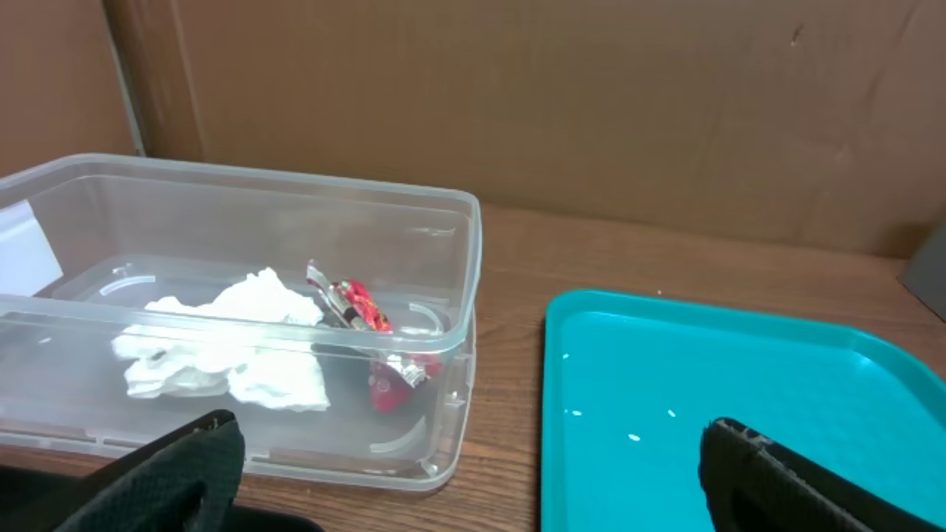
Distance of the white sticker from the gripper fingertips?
approximately 0.381 m
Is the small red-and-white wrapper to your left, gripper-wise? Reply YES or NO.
YES
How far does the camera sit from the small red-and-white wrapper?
approximately 0.347 m
